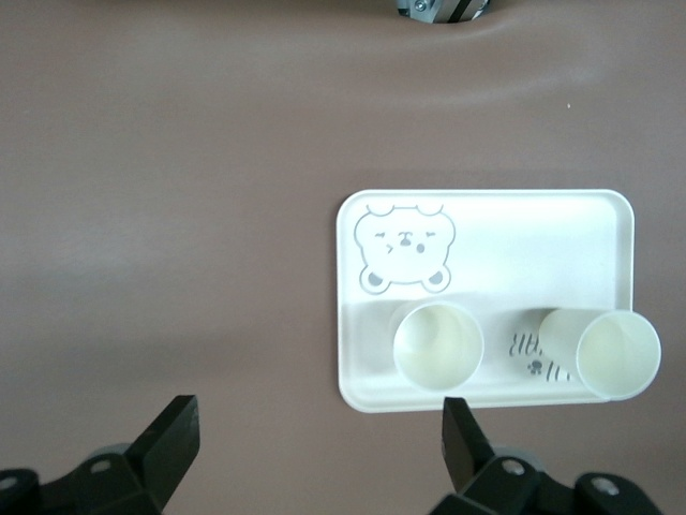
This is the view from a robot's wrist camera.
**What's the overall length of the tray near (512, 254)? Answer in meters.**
Estimated 0.312 m.

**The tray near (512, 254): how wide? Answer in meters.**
Probably around 0.223 m.

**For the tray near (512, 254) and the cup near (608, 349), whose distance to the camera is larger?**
Farther: the tray

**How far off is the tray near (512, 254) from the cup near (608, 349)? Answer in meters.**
Around 0.122 m, point to point.

